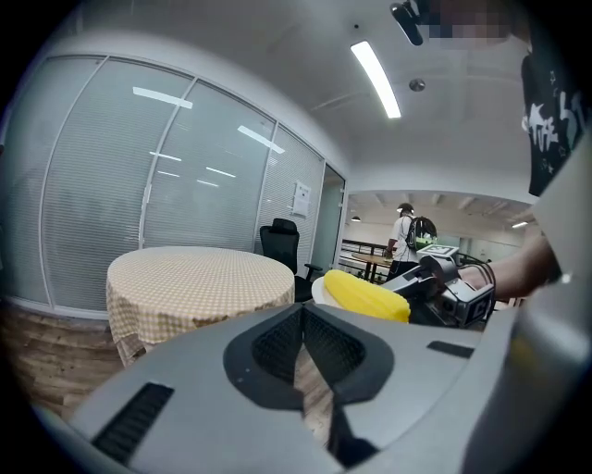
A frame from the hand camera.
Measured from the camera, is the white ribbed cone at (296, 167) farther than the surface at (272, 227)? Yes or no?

no white ribbed cone in view

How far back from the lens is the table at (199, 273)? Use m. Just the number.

0.54

